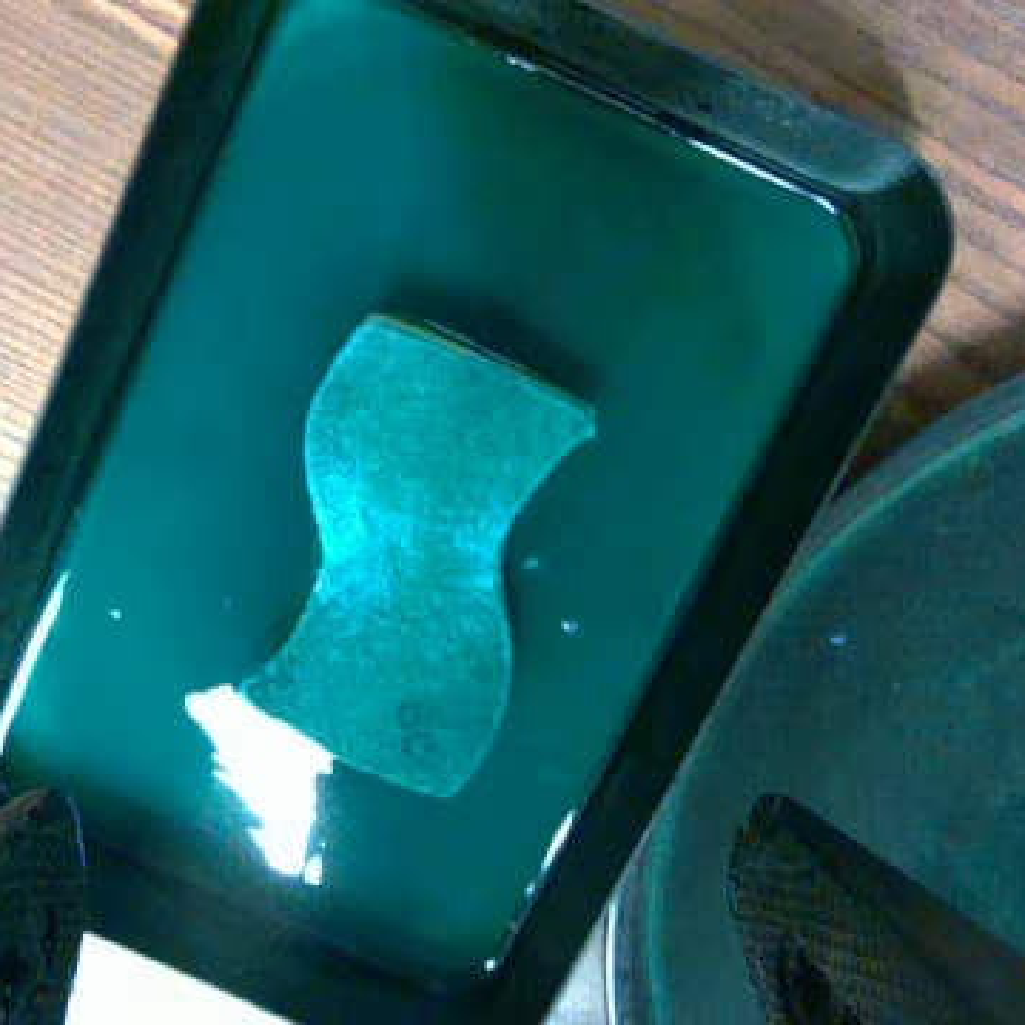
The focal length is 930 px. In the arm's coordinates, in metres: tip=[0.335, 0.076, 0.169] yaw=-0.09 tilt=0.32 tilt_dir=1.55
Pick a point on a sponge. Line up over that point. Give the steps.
Sponge: pixel (417, 556)
Where the gripper would land: (418, 563)
Gap right in the picture ≈ 0.000 m
Gap up in the picture ≈ 0.002 m
Picture right, in the arm's axes = (cos(yaw), sin(yaw)) = (cos(-0.09), sin(-0.09)) = (0.996, -0.090)
Picture up, in the arm's axes = (-sin(yaw), cos(yaw)) = (0.090, 0.996)
Move = gap right × picture right + gap up × picture up = 0.000 × (0.996, -0.090) + 0.002 × (0.090, 0.996) = (0.000, 0.002) m
Goal = tip + move = (0.335, 0.076) + (0.000, 0.002) = (0.335, 0.078) m
Distance to move = √(0.000² + 0.002²) = 0.002 m
Already lined up (within 0.02 m)? 0.002 < 0.02, so yes
